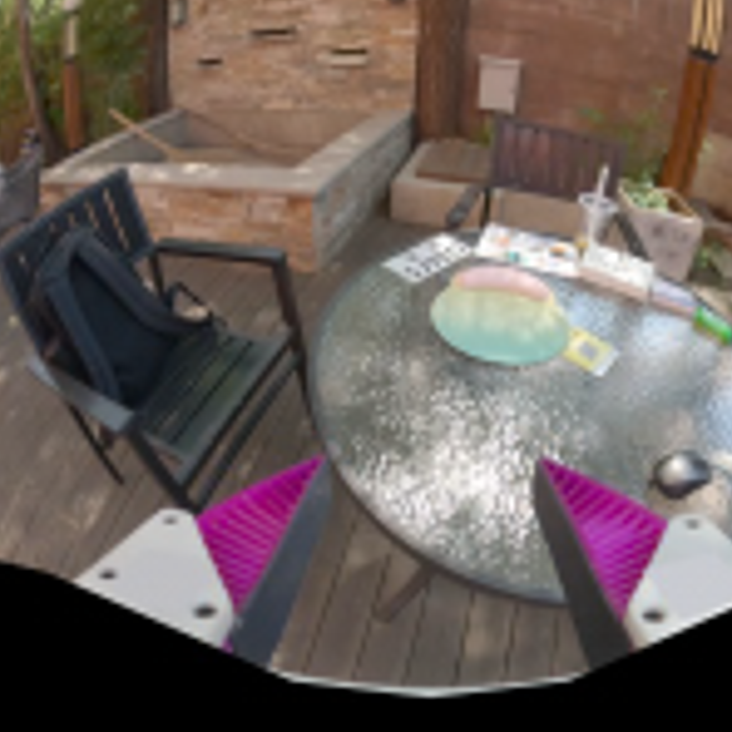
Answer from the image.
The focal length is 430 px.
<question>does the pale cup at (595,215) sit further than 0.52 m away from the lens
Yes or no?</question>
<answer>yes</answer>
<question>I'd like the distance from the camera to the dark patio chair at (136,323).</question>
<answer>0.98 m</answer>
<question>The spot at (467,170) — depth?</question>
<answer>2.53 m</answer>
<question>Next, the distance between the dark patio chair at (136,323) and the brick wall at (571,27).</question>
<answer>3.57 m</answer>
<question>Camera-to-spot at (180,145) range?</question>
<answer>3.69 m</answer>
